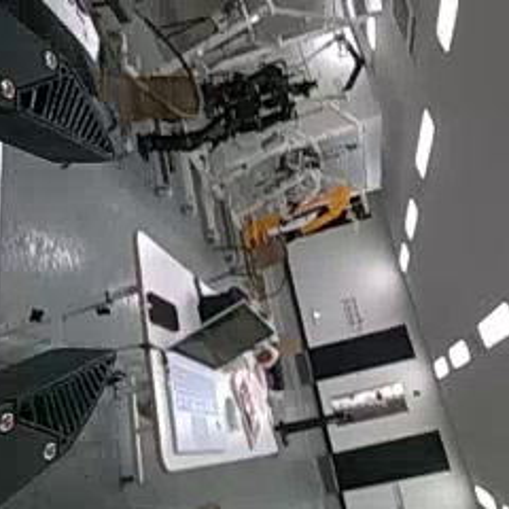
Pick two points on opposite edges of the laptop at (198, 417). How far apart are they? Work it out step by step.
Physical size ≈ 24.1 cm
Opposite edges: (192, 361), (203, 453)
Size in the image = √((203 − 192)² + (453 − 361)²) = 93 px
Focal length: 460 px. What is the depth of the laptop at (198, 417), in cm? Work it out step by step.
Depth = focal length × physical size / size in the image = 460 × 24.1 / 93 = 119.2 cm
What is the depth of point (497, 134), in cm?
379.9
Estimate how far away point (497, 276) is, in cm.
465.2
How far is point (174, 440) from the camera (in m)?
1.05
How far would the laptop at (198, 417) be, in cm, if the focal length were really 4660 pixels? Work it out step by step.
Depth = focal length × physical size / size in the image = 4660 × 24.1 / 93 = 1207.6 cm
